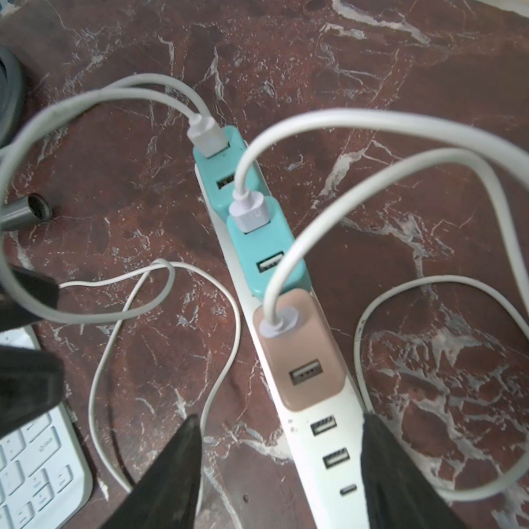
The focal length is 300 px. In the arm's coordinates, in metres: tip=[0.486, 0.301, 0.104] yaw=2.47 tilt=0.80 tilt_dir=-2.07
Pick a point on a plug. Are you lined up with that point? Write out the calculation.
Plug: at (262, 247)
Where the gripper would land, going straight down: (288, 421)
Error right in the image ≈ -0.011 m
Error up in the image ≈ 0.064 m
Image right, in the arm's axes = (cos(yaw), sin(yaw)) = (cos(2.47), sin(2.47)) = (-0.783, 0.622)
Image up, in the arm's axes = (-sin(yaw), cos(yaw)) = (-0.622, -0.783)
Move = error right · image right + error up · image up = -0.011 · (-0.783, 0.622) + 0.064 · (-0.622, -0.783) = (-0.031, -0.057) m
New position = tip + move = (0.486, 0.301) + (-0.031, -0.057) = (0.455, 0.244) m
Length of the move = √((-0.031)² + (-0.057)²) = 0.065 m
Lined up (within 0.02 m)? 0.065 ≥ 0.02, so no
